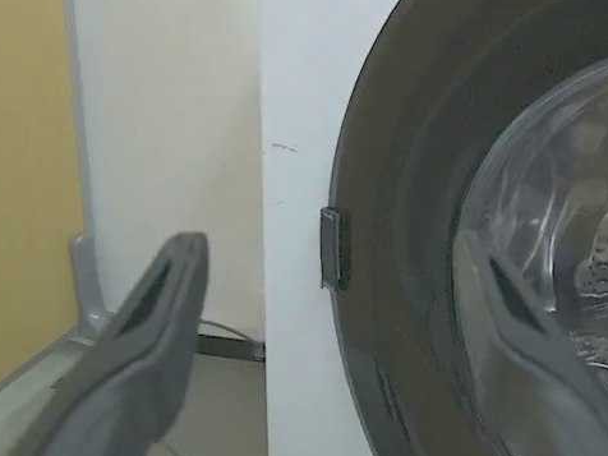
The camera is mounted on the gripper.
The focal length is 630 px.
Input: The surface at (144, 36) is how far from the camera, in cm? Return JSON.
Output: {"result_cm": 103.5}
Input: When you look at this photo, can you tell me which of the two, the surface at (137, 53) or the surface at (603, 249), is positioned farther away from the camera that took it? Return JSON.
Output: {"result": "surface at (137, 53)"}
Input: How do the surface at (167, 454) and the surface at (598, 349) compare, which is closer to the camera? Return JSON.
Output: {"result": "surface at (598, 349)"}
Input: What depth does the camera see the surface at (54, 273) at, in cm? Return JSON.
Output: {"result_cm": 110.8}
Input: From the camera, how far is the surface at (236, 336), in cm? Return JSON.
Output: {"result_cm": 118.5}
